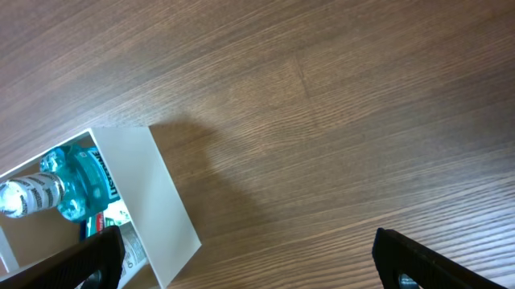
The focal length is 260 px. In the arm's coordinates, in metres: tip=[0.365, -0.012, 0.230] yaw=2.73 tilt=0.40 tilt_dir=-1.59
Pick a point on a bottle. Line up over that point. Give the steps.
Bottle: pixel (72, 185)
Spot straight below the gripper: (286, 159)
Gap right in the image ≈ -0.186 m
Gap up in the image ≈ -0.012 m
Image right, in the arm's axes = (cos(yaw), sin(yaw)) = (cos(2.73), sin(2.73)) = (-0.916, 0.400)
Image up, in the arm's axes = (-sin(yaw), cos(yaw)) = (-0.400, -0.916)
Move = gap right × image right + gap up × image up = -0.186 × (-0.916, 0.400) + (-0.012) × (-0.400, -0.916) = (0.175, -0.063) m
Goal = tip + move = (0.365, -0.012) + (0.175, -0.063) = (0.540, -0.075) m
Length of the move = √(0.175² + (-0.063)²) = 0.186 m
Lined up before moving (within 0.02 m)? 0.186 ≥ 0.02, so no
